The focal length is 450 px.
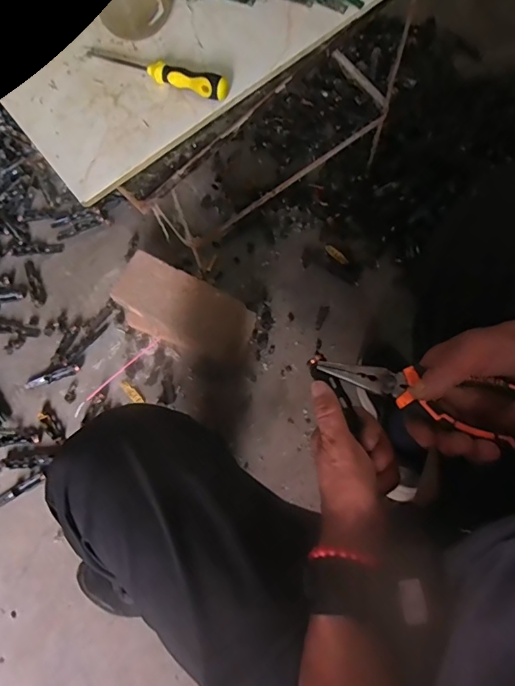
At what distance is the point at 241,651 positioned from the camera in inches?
11.92

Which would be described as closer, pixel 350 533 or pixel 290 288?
pixel 350 533

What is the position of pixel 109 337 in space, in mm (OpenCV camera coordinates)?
(-272, -11, 835)

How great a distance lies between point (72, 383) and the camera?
31.77 inches

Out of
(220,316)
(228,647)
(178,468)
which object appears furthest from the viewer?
(220,316)

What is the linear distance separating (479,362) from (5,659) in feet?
2.610

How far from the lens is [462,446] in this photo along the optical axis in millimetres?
331

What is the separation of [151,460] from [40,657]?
0.561 m

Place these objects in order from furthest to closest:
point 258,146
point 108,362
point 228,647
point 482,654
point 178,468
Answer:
point 258,146, point 108,362, point 178,468, point 228,647, point 482,654

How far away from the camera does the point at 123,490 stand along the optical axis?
336mm

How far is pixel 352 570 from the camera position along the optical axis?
0.307 m

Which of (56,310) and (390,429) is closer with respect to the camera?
(390,429)

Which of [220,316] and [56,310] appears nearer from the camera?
[220,316]

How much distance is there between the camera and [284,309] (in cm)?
83.5

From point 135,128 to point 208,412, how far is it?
1.580ft

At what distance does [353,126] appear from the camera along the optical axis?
2.899ft

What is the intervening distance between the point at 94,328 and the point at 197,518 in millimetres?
584

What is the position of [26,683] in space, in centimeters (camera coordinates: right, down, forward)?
(-34.2, 50.5, 67.4)

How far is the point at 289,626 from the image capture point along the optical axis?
12.23 inches

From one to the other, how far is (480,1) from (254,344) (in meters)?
0.835

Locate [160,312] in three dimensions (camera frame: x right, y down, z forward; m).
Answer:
(-0.159, -0.051, 0.748)

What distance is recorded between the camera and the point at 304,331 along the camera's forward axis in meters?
0.822

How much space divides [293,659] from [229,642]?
0.144ft
